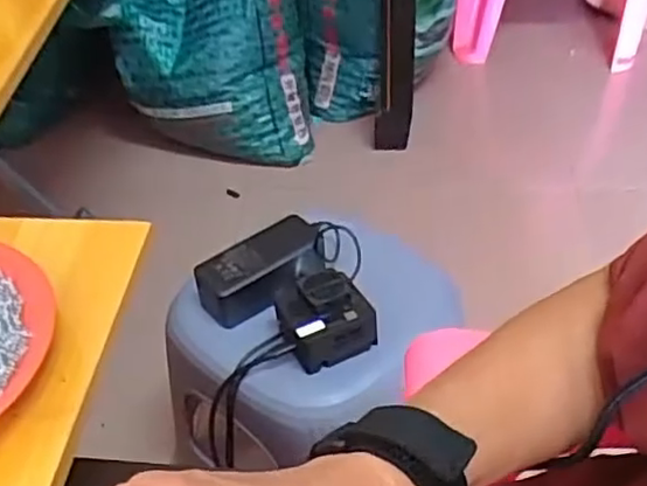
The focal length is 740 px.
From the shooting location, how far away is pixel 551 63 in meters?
1.873

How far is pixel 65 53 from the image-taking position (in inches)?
53.65

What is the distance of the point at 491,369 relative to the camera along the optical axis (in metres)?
0.315

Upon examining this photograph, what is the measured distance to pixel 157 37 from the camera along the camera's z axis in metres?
1.384

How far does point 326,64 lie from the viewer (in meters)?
1.534

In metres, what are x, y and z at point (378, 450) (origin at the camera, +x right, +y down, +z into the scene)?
(0.020, 0.075, 0.259)

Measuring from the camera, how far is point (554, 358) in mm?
330

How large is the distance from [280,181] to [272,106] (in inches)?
5.28

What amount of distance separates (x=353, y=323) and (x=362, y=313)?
1.4 centimetres

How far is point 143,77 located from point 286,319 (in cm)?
83.5

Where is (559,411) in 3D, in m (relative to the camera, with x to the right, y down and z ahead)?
(0.107, 0.077, 0.325)

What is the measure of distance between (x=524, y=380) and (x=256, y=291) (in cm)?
46.6

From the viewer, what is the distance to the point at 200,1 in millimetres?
1391

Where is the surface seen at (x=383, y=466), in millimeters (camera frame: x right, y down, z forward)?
(21, 80, 254)

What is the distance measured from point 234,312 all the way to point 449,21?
0.961 metres

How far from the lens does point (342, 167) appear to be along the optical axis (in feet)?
4.815

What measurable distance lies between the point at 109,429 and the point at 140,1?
29.39 inches

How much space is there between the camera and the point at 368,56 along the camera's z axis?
1.477 metres
